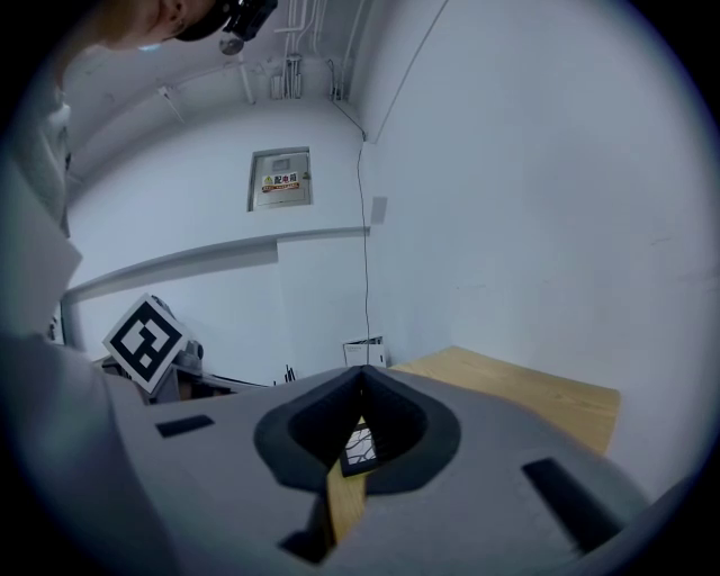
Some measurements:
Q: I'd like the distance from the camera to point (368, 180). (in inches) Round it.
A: About 42 in.
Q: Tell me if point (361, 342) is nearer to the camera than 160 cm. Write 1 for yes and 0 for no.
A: 1
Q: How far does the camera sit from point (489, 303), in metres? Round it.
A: About 0.47 m.
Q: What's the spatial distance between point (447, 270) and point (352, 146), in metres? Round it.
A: About 1.24 m.
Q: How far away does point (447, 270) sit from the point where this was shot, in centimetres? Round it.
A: About 65 cm.
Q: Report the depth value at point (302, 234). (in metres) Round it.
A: About 1.07 m.
